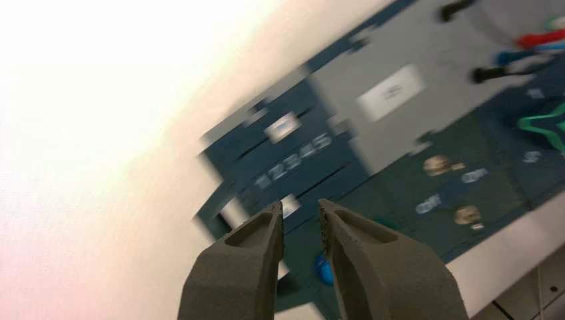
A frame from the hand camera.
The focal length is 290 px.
the depth at point [133, 263]?
a. 215 millimetres
b. 879 millimetres
c. 343 millimetres
d. 549 millimetres
c
the depth at point [474, 53]?
a. 232 millimetres
b. 75 millimetres
c. 132 millimetres
d. 43 millimetres
a
the depth at point [154, 225]?
a. 337 millimetres
b. 600 millimetres
a
the depth at point [248, 69]?
a. 638 millimetres
b. 313 millimetres
c. 1300 millimetres
d. 2651 millimetres
b
the depth at point [445, 277]?
a. 70 millimetres
b. 33 millimetres
a
